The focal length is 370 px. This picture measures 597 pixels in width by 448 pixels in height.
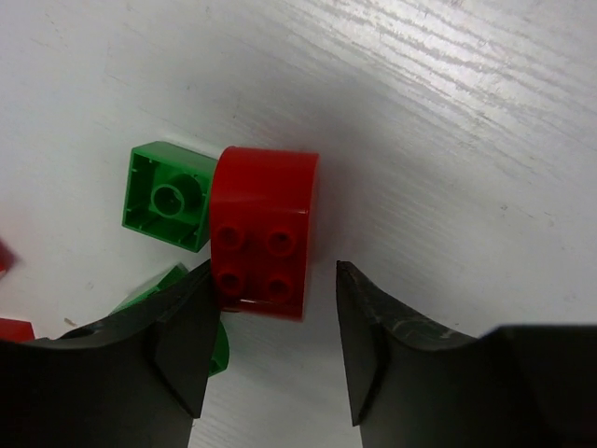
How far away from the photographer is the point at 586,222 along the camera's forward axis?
0.441 ft

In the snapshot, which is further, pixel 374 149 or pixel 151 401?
pixel 374 149

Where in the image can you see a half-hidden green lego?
(173, 277)

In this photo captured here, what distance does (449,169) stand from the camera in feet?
0.45

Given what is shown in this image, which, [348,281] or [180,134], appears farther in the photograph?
[180,134]

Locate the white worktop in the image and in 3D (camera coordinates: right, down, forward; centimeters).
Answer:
(466,140), at (6.3, -3.1, 13.1)

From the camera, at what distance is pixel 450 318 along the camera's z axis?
0.517 feet

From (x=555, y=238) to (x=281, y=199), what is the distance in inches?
4.26

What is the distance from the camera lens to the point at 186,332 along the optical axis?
97mm

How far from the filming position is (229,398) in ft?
0.64

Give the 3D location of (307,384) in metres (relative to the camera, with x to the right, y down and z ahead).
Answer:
(0.008, 0.078, 0.183)

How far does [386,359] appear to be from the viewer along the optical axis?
2.59 inches

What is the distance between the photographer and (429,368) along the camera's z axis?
1.75 inches

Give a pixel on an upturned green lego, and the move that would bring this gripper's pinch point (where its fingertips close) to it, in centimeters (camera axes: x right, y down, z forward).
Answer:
[168,194], offset (-4.1, -2.9, -1.0)

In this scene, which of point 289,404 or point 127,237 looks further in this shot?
point 289,404

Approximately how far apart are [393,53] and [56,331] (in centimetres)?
21.4

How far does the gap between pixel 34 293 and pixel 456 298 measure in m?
0.21

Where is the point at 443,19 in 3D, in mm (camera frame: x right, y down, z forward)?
(50, -68, 119)

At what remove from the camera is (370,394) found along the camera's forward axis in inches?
3.05

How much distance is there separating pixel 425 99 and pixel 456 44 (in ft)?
0.06

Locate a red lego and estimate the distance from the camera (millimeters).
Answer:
[261, 233], 115 millimeters
